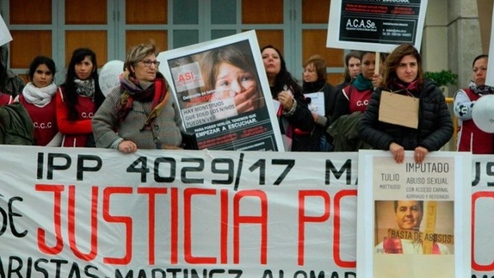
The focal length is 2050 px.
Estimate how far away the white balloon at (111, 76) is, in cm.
1570.2
